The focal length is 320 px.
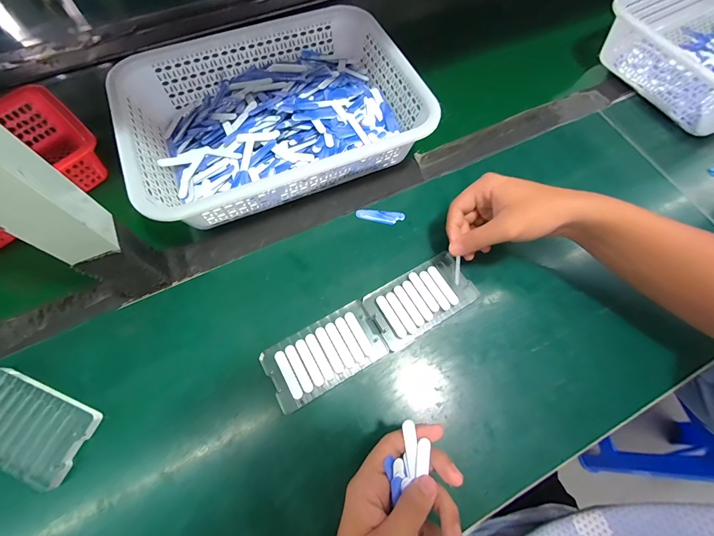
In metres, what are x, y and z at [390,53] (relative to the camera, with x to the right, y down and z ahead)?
(0.045, -0.288, 0.424)

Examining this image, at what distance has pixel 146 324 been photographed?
351 mm

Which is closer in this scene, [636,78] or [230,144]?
[230,144]

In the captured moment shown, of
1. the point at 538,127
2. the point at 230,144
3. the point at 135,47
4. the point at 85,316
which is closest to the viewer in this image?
the point at 85,316

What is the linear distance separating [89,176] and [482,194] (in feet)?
1.566

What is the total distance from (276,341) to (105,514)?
205mm

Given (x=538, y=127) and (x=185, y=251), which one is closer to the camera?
(x=185, y=251)

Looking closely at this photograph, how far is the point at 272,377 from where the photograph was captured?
0.323 metres

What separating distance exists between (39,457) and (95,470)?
0.049 meters

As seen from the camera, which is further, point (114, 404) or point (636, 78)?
point (636, 78)

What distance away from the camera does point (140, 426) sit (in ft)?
1.026

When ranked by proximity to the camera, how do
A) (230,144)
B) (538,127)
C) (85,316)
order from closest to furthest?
(85,316), (230,144), (538,127)

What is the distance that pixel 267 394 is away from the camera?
0.322 metres

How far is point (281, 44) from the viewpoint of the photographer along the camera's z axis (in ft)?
1.501

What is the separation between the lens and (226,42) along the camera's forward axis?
17.02 inches

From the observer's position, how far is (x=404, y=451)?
0.260m

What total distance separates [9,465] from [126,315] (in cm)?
15.5

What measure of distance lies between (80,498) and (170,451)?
83 mm

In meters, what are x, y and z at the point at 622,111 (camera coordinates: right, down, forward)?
(0.423, -0.249, 0.504)

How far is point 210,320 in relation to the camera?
13.84 inches

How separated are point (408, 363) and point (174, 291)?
27.7cm

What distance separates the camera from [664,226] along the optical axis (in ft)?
0.935

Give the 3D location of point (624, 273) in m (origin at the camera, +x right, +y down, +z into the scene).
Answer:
(0.273, 0.005, 0.322)
